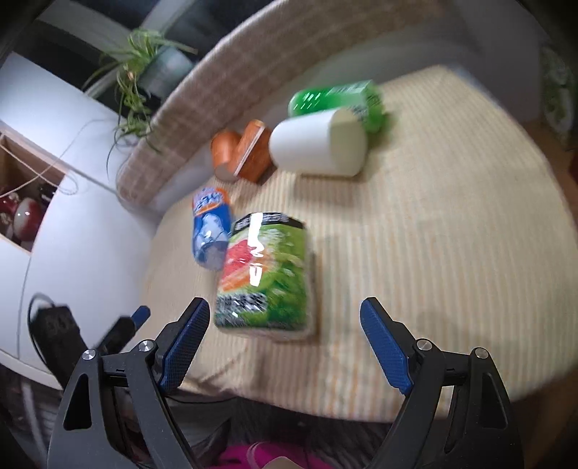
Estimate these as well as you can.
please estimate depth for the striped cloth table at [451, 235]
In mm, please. Measured from the camera, the striped cloth table at [451, 235] is 148 millimeters away.
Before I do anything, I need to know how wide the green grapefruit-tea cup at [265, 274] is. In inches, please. The physical width of the green grapefruit-tea cup at [265, 274] comes out to 2.8 inches.
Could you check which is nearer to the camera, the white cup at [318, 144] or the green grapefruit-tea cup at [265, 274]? Of the white cup at [318, 144] and the green grapefruit-tea cup at [265, 274], nearest the camera position is the green grapefruit-tea cup.
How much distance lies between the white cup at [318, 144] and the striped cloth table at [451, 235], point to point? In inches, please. Going straight from the white cup at [318, 144] to the striped cloth table at [451, 235] covers 5.8 inches.
